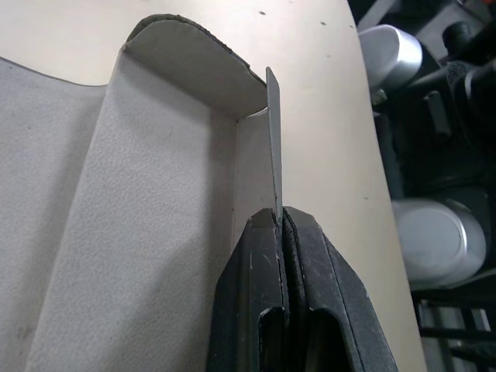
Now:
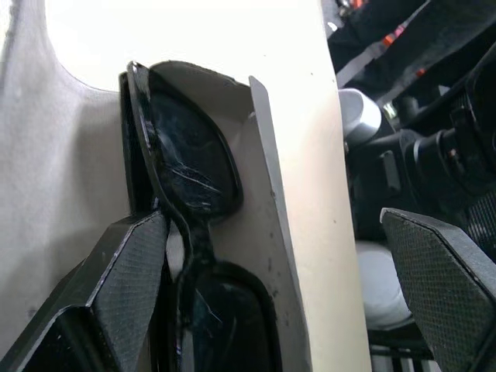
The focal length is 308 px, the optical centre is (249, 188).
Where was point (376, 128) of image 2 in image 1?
[417, 66]
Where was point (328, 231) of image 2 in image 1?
[358, 211]
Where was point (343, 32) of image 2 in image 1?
out of view
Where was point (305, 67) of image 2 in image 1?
[315, 17]
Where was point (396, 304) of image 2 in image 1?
[457, 263]
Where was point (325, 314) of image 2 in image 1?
hidden
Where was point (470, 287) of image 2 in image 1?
on the gripper
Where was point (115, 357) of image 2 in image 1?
on the gripper
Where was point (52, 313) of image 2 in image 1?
on the gripper
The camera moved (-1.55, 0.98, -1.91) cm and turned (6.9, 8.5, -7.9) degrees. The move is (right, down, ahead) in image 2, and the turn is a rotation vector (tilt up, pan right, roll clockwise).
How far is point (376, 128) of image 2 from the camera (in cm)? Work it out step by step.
Same point in image 1: (417, 66)
Lens distortion: small
With the camera's turn undone = (417, 66) rotated by (-6.9, -8.5, 7.9) degrees = (368, 132)
Shift in x = 368 - 376 = -8 px, too small to triangulate
Depth by eye ≈ 35.9 cm
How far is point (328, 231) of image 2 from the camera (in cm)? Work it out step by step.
Same point in image 1: (358, 211)
Lens distortion: small
With the camera's turn undone = (358, 211) rotated by (-6.9, -8.5, 7.9) degrees = (304, 259)
Shift in y = 259 - 231 = 28 px
Pixels from centre = 259 - 188 = 71 px
Depth = (focal length * move down - pixels from centre * move ahead) / shift = (308 * 0.98 - 71 * (-1.91)) / 28 = (301.84 - (-135.61)) / 28 = 437.45 / 28 = 15.6 cm
